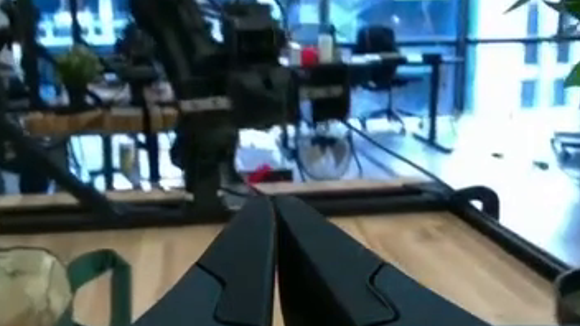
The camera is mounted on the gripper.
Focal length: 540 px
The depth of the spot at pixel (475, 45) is 4.9 m.
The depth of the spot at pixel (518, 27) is 4.9 m.
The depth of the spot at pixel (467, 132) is 4.9 m.
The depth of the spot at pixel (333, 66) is 0.6 m.
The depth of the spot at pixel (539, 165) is 4.3 m.
